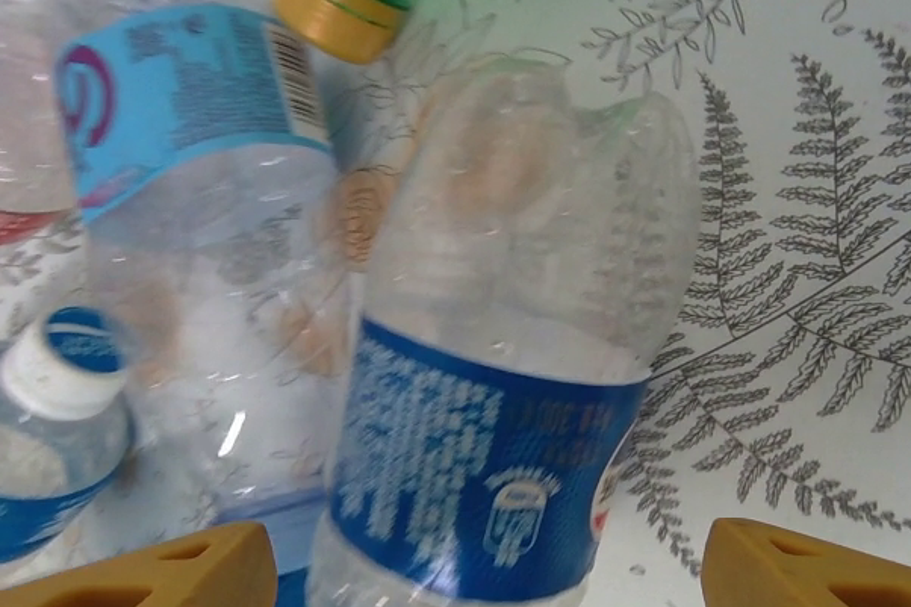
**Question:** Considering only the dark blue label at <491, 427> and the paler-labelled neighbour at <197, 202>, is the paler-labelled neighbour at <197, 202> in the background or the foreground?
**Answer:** The background

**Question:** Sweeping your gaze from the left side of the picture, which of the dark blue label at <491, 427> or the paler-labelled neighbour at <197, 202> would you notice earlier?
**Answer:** The paler-labelled neighbour

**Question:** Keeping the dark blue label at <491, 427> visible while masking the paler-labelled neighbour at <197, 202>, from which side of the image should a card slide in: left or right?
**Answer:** Left

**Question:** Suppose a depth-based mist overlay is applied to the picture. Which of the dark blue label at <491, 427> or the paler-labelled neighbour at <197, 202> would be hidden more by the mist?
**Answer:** The paler-labelled neighbour

